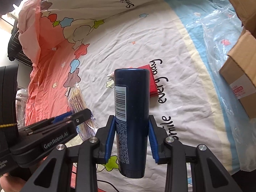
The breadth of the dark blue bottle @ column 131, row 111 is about 0.031 m.
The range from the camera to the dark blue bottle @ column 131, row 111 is 0.095 m.
